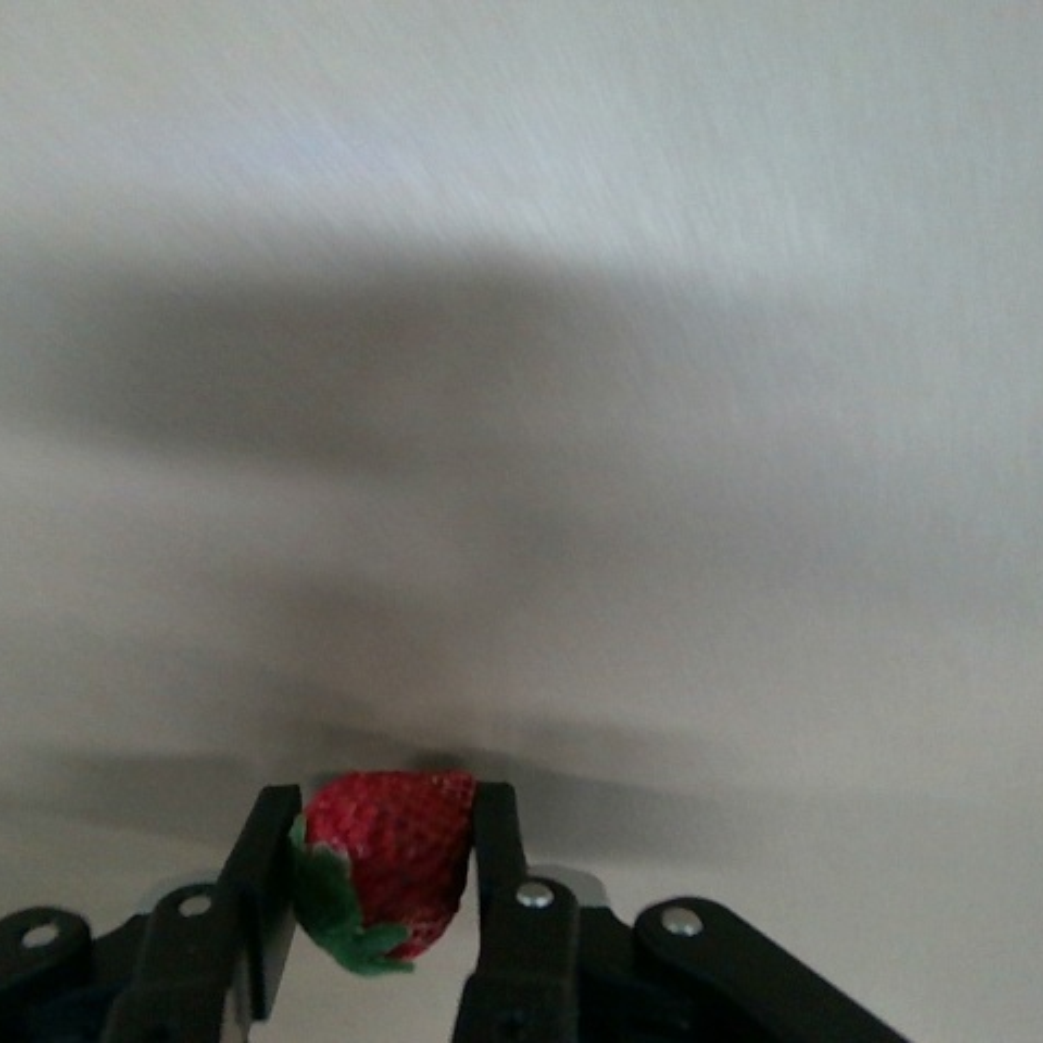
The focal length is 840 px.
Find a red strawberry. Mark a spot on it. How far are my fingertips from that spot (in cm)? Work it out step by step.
Where the fingertips would meet: pixel (386, 831), depth: about 16.4 cm
Red strawberry: pixel (381, 842), depth: about 13.5 cm
Ahead = object depth - fingertip depth = 13.5 - 16.4 = -2.9 cm
Right of the fingertips: about 0.1 cm
Down from the fingertips: about -0.9 cm
Distance = sqrt(ahead^2 + right^2 + down^2) = sqrt((-2.9)^2 + 0.1^2 + (-0.9)^2) = 3.0 cm
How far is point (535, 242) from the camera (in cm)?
13.3
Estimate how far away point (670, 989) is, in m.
0.10
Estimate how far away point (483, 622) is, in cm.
15.2
